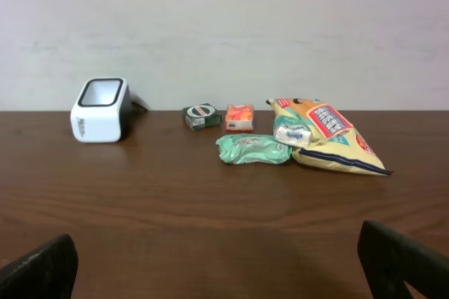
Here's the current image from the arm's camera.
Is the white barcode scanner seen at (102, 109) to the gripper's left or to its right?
left
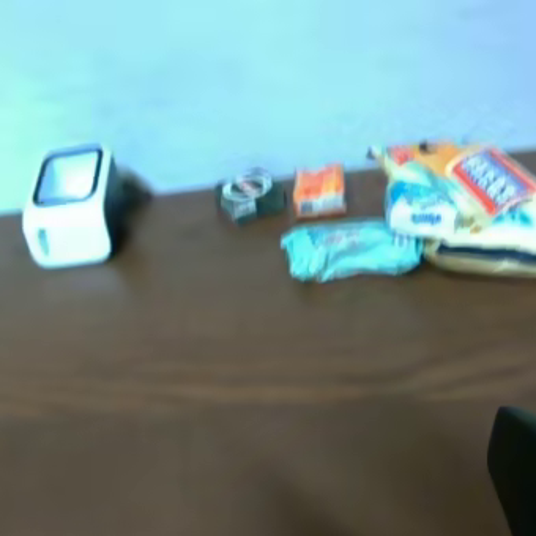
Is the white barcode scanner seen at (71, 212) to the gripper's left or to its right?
left
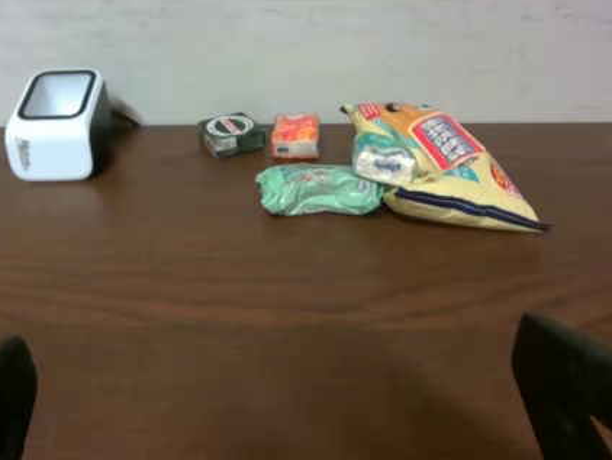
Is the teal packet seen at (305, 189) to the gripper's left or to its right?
right
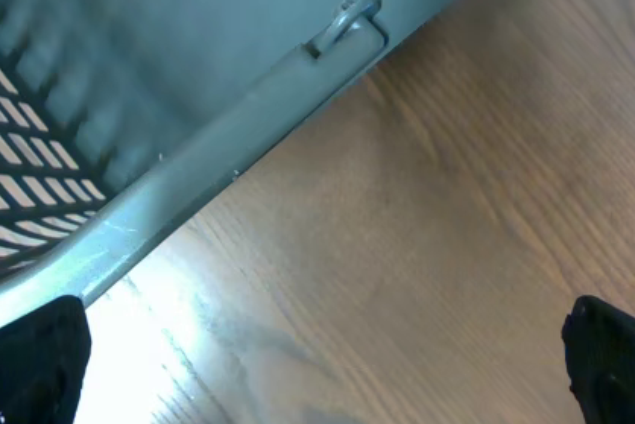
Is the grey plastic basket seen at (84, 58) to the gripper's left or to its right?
left
